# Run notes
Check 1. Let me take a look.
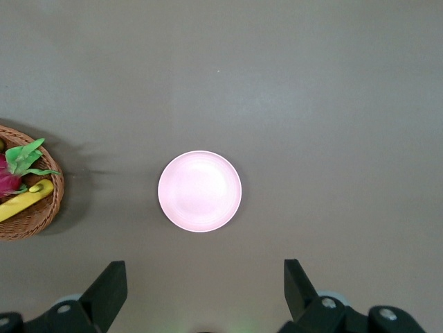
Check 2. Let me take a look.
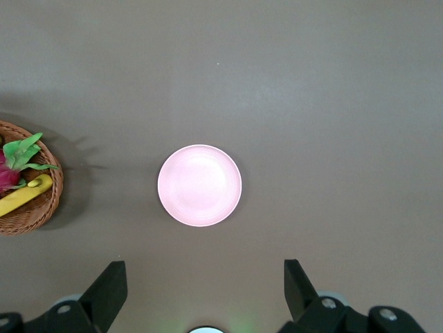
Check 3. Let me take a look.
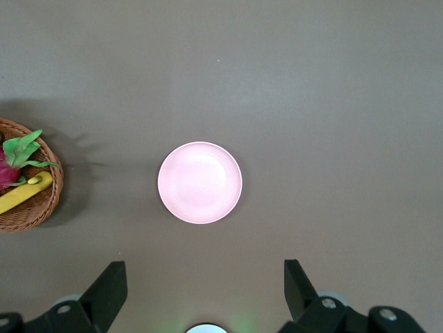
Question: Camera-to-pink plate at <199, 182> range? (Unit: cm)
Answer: Around 64.7 cm

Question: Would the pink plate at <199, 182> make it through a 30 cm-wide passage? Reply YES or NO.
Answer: YES

